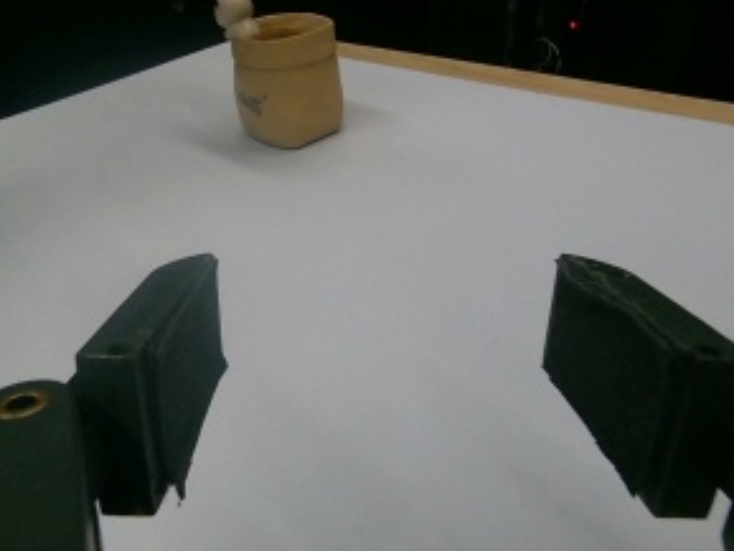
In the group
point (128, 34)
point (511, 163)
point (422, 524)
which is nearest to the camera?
point (422, 524)

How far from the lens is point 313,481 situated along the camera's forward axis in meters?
0.184

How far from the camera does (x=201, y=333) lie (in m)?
0.087

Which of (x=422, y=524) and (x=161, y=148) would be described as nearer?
(x=422, y=524)

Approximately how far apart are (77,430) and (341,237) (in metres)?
0.243

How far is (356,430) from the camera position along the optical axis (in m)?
0.199

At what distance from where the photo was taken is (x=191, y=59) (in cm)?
59.2

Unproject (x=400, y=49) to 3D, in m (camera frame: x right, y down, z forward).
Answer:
(0.083, -0.582, 1.420)

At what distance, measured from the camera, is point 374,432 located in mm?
198

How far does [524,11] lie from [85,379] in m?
1.881

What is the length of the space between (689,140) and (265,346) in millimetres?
300

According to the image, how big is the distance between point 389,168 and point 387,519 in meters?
0.236

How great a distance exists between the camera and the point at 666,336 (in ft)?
0.242

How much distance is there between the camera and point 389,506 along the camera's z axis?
6.90 inches

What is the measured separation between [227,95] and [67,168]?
16.3 cm

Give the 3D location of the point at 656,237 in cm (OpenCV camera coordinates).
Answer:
(14.2, -1.9, 27.9)

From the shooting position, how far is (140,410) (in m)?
0.067

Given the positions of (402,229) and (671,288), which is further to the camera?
(402,229)

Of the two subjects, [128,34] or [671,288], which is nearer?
[671,288]

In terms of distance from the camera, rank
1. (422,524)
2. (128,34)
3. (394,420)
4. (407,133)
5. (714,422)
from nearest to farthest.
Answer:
1. (714,422)
2. (422,524)
3. (394,420)
4. (407,133)
5. (128,34)

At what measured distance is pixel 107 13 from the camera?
67.1 cm

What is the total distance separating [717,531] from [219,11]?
383 mm

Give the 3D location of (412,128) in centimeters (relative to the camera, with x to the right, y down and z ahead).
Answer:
(3.3, -10.9, 40.9)
